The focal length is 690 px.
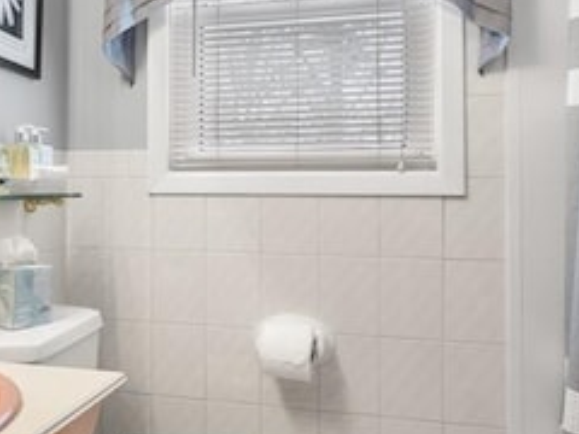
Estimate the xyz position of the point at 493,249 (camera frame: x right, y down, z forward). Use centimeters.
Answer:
(50, 8, 188)

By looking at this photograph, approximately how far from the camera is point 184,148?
77.4 inches

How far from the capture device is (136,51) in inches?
77.0

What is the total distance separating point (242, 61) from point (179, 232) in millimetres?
522

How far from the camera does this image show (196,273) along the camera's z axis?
6.41 ft

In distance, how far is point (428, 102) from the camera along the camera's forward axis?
6.26 ft

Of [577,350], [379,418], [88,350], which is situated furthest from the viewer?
[379,418]

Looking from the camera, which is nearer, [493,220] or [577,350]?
[577,350]

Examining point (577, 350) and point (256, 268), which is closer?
point (577, 350)

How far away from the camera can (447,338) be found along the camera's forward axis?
1896mm

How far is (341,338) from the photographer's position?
75.4 inches

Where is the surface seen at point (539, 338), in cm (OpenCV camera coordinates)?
(60, 30, 186)

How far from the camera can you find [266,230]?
6.33 feet

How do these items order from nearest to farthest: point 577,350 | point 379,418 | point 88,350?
point 577,350 → point 88,350 → point 379,418

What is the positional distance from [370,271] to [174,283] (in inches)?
21.5

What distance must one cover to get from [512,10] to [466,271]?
67cm

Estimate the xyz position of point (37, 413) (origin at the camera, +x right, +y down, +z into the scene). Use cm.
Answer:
(-34, 26, 87)

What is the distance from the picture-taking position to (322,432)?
1.94 meters

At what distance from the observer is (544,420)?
186 centimetres

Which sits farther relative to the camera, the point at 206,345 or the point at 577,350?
the point at 206,345

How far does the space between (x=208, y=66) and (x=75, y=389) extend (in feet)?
3.92

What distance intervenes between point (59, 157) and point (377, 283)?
3.21 ft

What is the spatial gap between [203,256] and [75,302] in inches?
16.7
